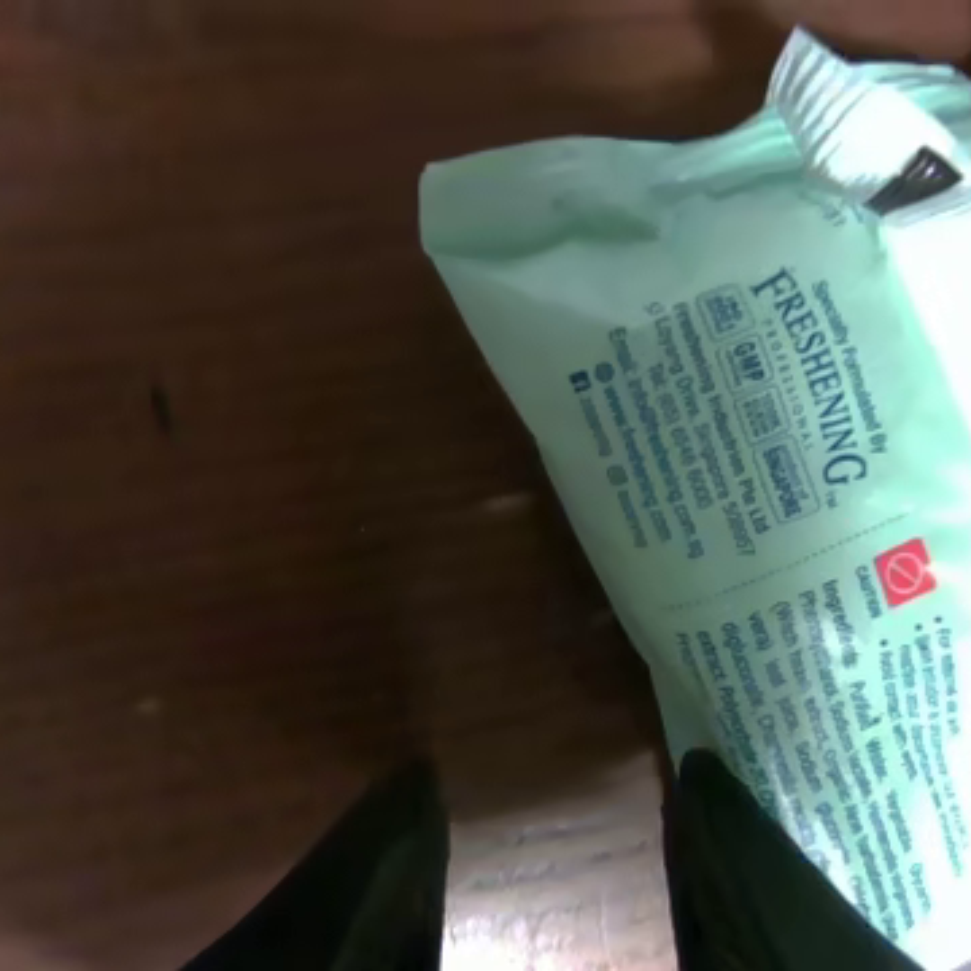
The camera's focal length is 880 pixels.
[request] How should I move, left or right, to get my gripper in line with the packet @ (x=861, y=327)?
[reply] Right!
